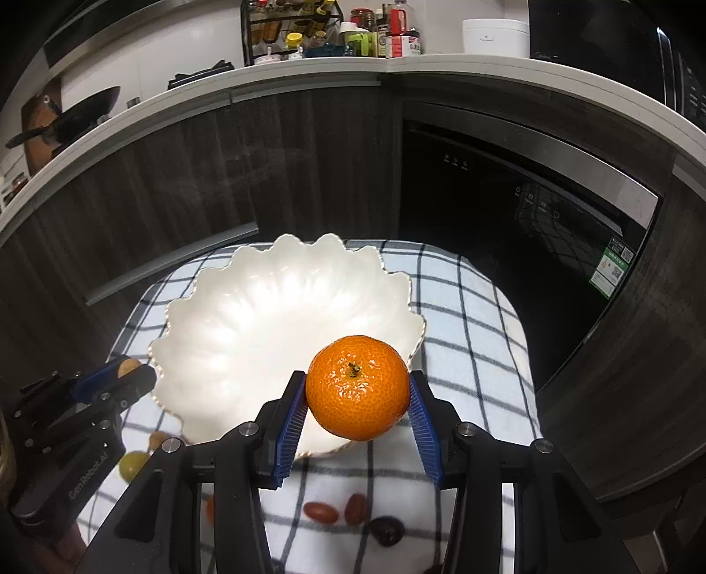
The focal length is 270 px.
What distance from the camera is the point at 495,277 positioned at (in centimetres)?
51.1

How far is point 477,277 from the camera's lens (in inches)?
14.74

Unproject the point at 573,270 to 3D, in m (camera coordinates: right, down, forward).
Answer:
(0.339, -0.054, 0.321)

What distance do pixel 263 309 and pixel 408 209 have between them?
20.90 inches

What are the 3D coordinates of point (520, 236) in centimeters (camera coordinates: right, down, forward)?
(29.2, -12.0, 40.7)

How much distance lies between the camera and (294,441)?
0.090 meters

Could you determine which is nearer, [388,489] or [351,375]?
[351,375]

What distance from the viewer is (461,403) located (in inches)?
9.60

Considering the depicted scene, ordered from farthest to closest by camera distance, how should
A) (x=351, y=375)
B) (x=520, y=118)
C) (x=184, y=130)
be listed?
(x=184, y=130)
(x=520, y=118)
(x=351, y=375)

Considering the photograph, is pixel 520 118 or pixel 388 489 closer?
pixel 388 489

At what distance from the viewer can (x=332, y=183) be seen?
66.1 centimetres

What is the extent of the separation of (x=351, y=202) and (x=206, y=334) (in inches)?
21.95

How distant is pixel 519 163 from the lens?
0.342m

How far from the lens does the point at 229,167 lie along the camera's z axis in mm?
515

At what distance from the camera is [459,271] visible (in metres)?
0.380

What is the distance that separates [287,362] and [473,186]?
0.464 m

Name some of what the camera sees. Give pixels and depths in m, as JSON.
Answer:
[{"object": "oven", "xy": [507, 186], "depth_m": 0.388}, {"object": "orange mandarin", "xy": [357, 387], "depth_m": 0.097}]

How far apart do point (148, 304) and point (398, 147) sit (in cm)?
67.7
